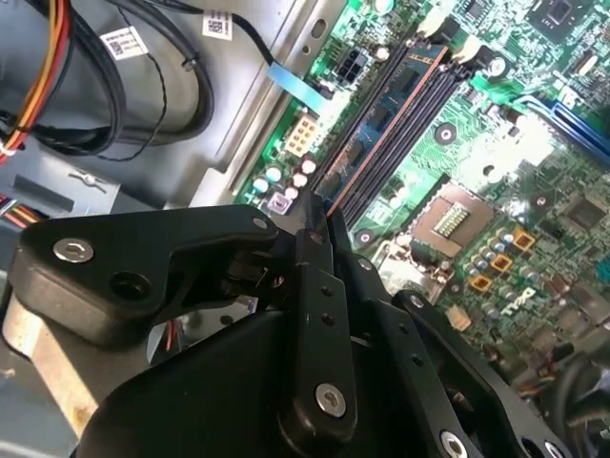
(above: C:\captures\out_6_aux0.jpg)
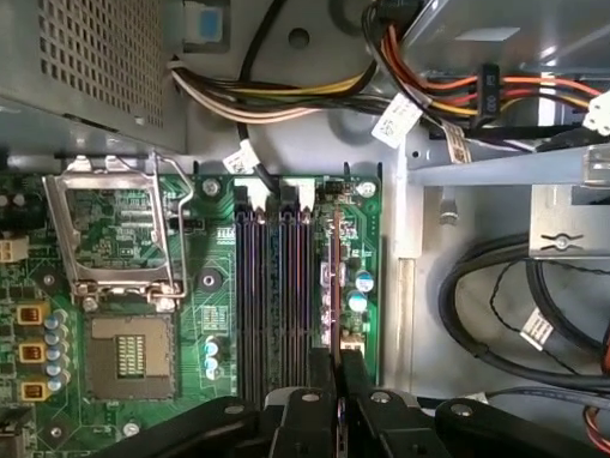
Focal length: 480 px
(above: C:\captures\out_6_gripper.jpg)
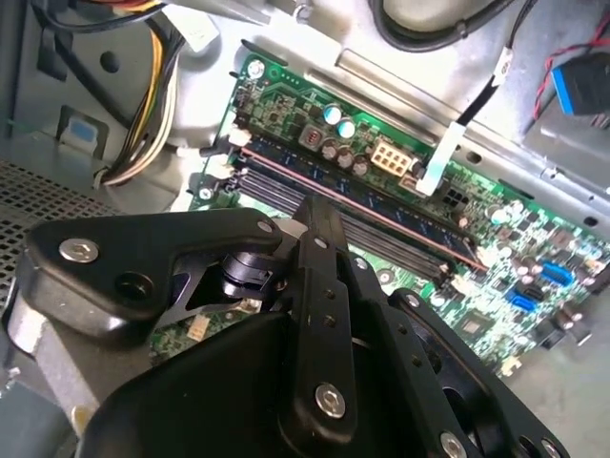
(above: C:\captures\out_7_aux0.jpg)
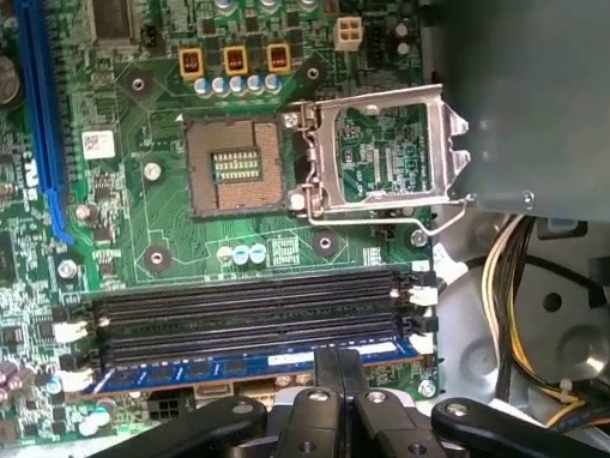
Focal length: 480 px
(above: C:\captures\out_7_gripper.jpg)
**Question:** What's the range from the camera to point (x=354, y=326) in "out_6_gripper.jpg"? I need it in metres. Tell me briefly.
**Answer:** Somewhere near 0.22 meters.

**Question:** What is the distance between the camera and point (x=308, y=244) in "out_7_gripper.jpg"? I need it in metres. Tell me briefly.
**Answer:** The depth is 0.21 meters.

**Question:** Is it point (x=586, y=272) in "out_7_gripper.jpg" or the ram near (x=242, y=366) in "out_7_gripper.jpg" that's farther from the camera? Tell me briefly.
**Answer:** Probably point (x=586, y=272) in "out_7_gripper.jpg".

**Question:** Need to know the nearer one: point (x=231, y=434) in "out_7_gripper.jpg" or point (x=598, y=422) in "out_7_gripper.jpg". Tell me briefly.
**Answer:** Looks like point (x=231, y=434) in "out_7_gripper.jpg".

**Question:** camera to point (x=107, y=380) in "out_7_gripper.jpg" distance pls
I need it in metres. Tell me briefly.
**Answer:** Close to 0.19 meters.

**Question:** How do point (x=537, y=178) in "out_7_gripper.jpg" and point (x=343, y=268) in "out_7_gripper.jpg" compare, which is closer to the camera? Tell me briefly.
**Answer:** The nearer one is point (x=537, y=178) in "out_7_gripper.jpg".

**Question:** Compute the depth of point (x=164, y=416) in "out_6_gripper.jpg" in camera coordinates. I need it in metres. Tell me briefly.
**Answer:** Point (x=164, y=416) in "out_6_gripper.jpg" sits about 0.23 meters away.

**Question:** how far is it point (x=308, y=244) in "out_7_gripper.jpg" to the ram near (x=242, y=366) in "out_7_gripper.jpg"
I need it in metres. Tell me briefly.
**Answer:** Around 0.06 meters, point to point.

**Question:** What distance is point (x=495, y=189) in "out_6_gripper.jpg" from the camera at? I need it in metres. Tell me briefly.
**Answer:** Looks like 0.24 meters.

